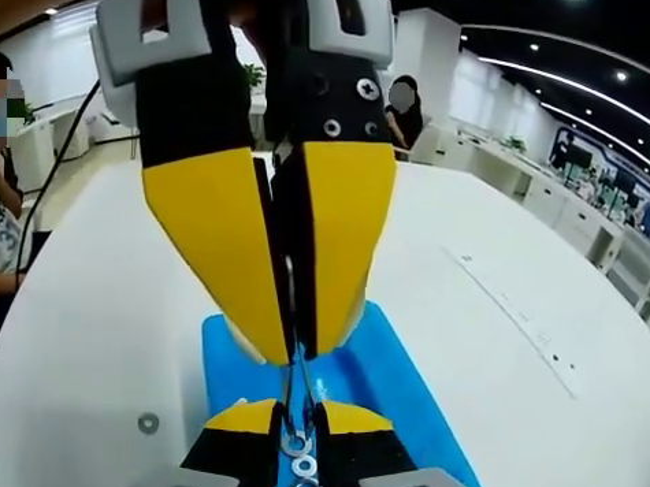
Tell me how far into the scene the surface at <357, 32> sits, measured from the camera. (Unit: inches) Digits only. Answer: 2.2
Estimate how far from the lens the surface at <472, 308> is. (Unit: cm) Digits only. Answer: 30.2
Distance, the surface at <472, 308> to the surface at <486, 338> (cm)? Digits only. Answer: 4.6
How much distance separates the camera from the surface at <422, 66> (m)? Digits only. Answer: 3.489
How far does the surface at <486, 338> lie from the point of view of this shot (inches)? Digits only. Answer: 10.4
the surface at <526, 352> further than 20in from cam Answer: Nope.
